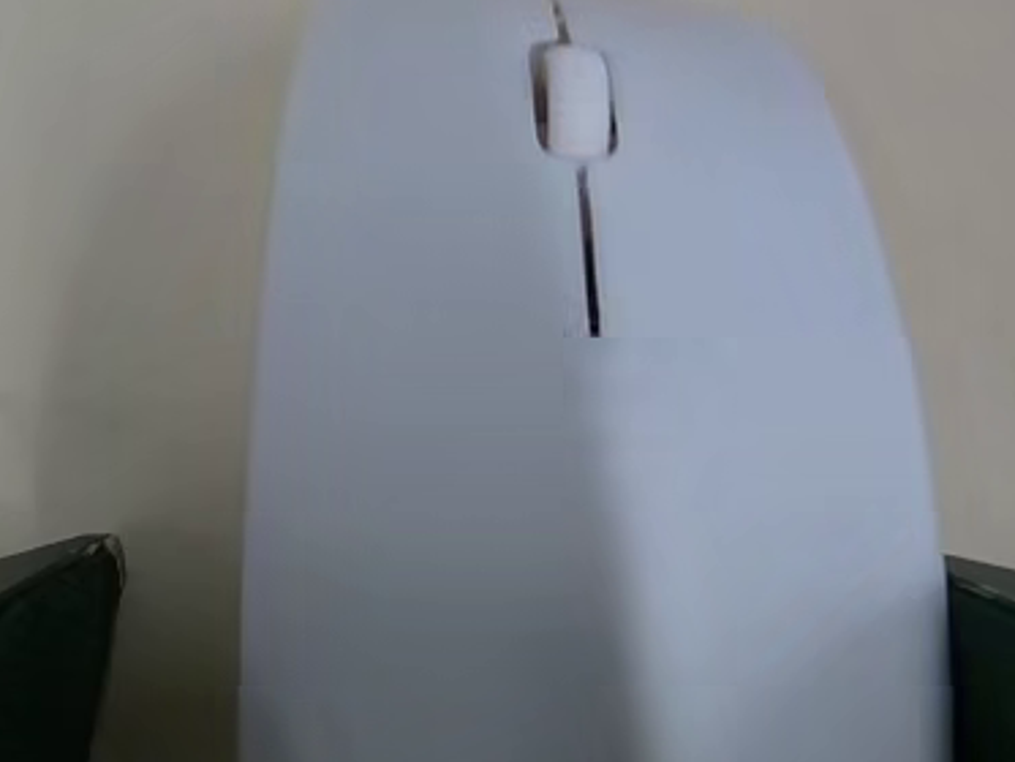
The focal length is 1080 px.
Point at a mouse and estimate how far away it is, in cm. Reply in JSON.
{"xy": [586, 553], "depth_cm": 7.8}
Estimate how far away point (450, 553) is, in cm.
8.1
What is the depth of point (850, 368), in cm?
9.0
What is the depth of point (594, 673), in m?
0.075
